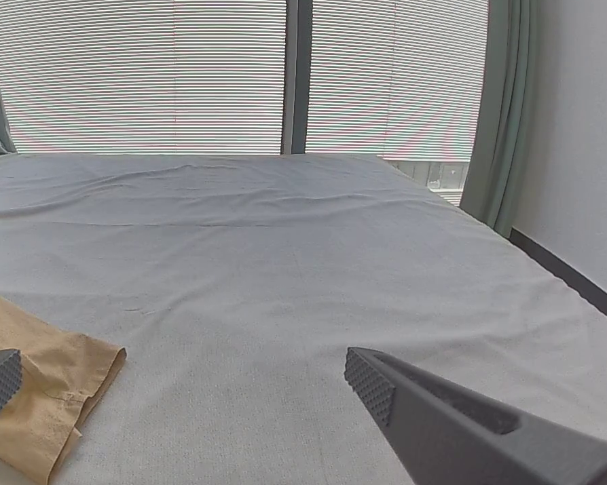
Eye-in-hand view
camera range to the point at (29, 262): 20.9 in
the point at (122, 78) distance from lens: 47.6 in
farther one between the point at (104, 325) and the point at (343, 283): The point at (343, 283)
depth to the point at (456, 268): 29.2 in
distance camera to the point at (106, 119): 49.6 in
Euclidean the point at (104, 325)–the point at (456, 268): 26.1 in
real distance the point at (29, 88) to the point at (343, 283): 56.9 in
